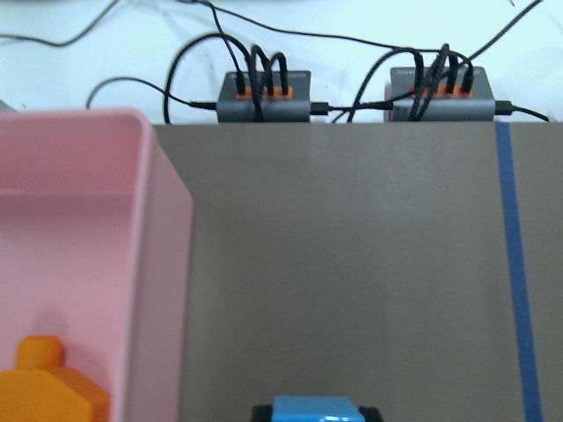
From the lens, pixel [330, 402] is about 15 cm away.
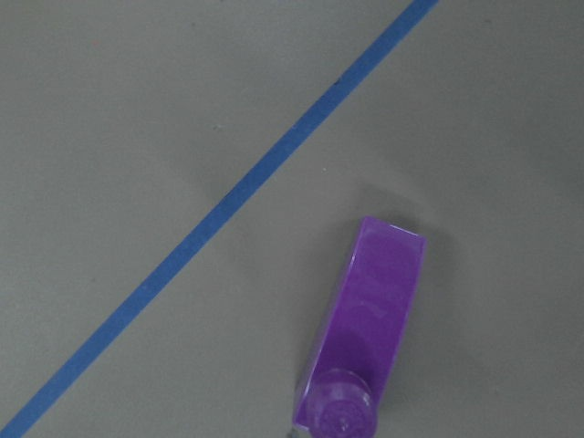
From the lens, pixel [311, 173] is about 22 cm away.
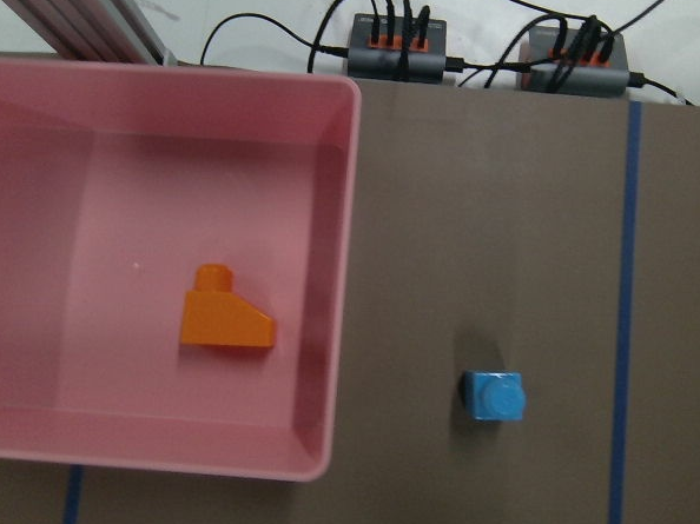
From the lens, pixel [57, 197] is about 43 cm away.
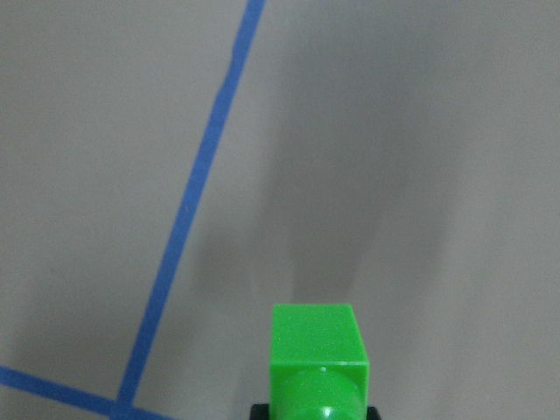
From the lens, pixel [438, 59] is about 26 cm away.
